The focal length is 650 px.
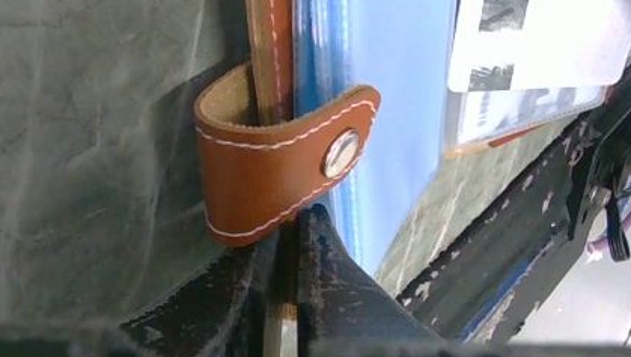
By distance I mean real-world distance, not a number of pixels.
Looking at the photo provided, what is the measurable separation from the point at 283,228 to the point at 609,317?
2.051 feet

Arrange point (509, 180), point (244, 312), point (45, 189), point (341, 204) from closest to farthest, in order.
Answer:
1. point (244, 312)
2. point (45, 189)
3. point (341, 204)
4. point (509, 180)

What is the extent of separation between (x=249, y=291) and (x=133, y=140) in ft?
0.128

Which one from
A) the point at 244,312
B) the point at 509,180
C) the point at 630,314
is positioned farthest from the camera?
the point at 630,314

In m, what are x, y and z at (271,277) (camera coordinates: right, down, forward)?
(-0.007, 0.016, 0.106)

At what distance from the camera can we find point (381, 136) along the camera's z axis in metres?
0.141

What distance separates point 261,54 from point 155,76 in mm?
19

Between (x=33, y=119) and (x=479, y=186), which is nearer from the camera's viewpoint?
(x=33, y=119)

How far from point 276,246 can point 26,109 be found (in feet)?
0.155

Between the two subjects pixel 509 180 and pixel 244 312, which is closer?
pixel 244 312

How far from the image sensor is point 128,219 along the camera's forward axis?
0.123 meters

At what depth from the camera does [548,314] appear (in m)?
0.428

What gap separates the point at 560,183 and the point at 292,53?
0.254 m

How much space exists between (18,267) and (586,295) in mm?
484

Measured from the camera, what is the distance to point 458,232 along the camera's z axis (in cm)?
25.3

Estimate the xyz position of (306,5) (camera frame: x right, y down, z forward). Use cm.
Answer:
(-0.2, -3.0, 11.1)

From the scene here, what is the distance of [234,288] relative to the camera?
0.095 meters

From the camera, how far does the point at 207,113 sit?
0.113 meters

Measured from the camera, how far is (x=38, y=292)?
0.114 meters

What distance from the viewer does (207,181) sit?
0.370ft

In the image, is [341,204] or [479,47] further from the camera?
[479,47]

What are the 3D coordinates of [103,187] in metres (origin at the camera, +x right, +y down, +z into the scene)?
(-0.037, 0.001, 0.115)

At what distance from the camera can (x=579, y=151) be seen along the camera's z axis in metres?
0.329
